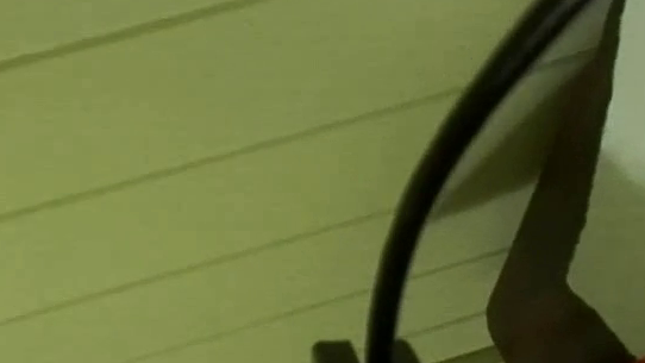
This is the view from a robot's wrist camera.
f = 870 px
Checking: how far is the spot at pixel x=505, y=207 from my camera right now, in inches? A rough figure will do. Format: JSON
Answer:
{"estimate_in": 20}
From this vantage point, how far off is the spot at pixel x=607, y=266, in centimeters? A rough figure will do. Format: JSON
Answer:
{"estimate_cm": 39}
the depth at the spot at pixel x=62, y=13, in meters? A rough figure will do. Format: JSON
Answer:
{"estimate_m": 0.30}
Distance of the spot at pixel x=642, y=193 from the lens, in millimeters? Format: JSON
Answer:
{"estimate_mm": 359}
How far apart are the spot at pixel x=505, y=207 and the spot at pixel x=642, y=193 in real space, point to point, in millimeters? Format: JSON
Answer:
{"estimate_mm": 156}
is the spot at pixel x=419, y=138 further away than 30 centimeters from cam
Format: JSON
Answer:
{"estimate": true}
